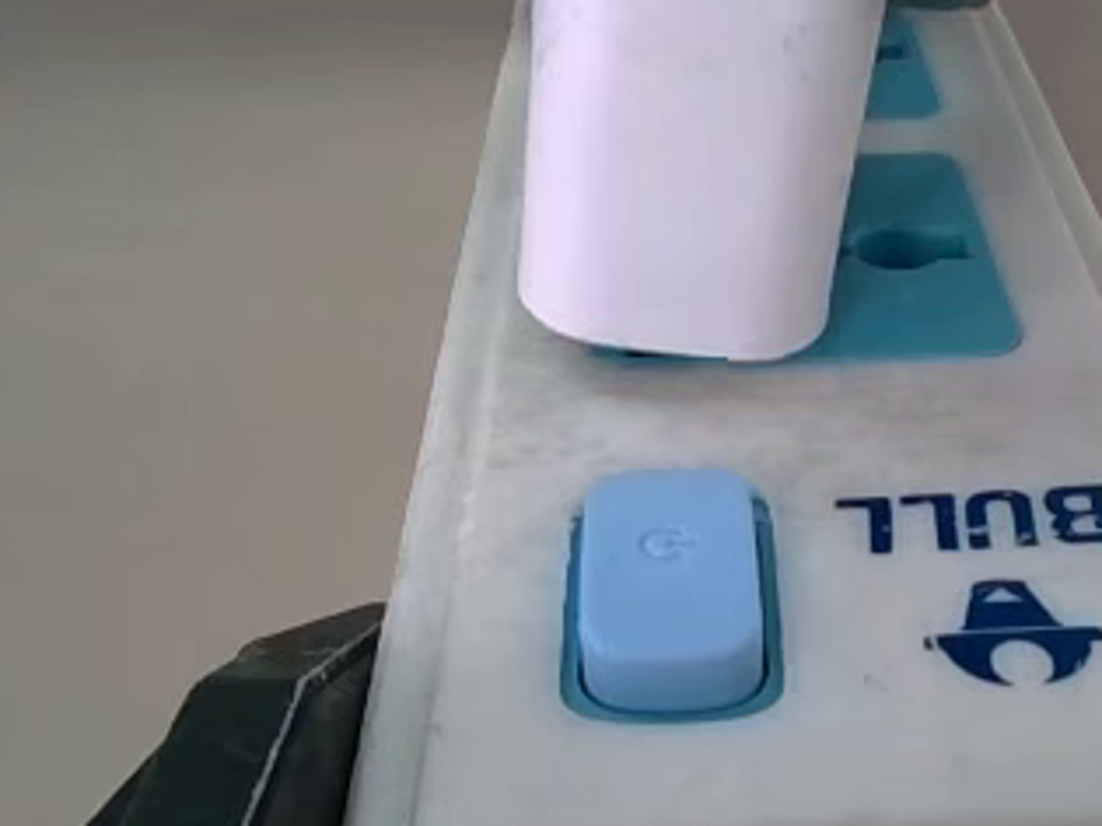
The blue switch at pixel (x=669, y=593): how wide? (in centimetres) ~1.1 centimetres
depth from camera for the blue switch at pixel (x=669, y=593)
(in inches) ~3.2 inches
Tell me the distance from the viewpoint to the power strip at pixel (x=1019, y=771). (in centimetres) ~7.4 centimetres
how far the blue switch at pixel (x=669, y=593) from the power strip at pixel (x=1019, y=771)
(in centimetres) ~2.2 centimetres
